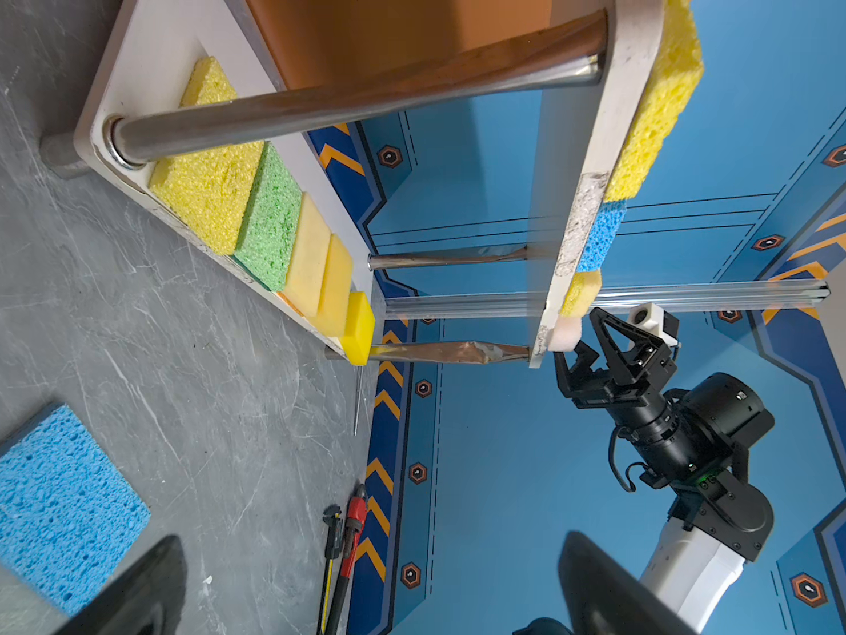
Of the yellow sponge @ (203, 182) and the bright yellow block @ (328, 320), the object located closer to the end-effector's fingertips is the yellow sponge.
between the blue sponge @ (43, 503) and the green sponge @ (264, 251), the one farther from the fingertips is the green sponge.
